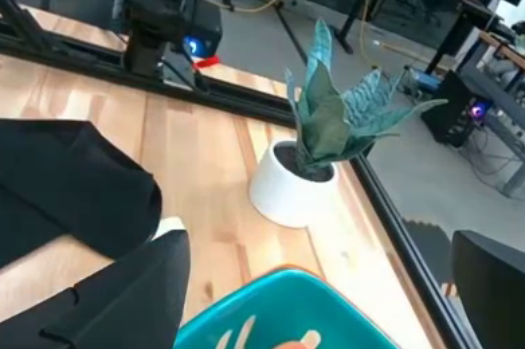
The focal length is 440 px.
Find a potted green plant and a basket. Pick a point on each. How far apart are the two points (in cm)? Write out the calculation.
Potted green plant: pixel (296, 163), depth ~ 55.5 cm
Basket: pixel (286, 308), depth ~ 36.3 cm
Difference across the image ~ 12.5 cm
Depth difference = 55.5 - 36.3 = 19.2 cm
Distance = sqrt(difference across the image**2 + depth difference**2) = sqrt(12.5**2 + 19.2**2) = 22.9 cm
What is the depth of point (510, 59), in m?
3.29
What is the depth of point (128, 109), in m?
0.61
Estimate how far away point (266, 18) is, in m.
4.17
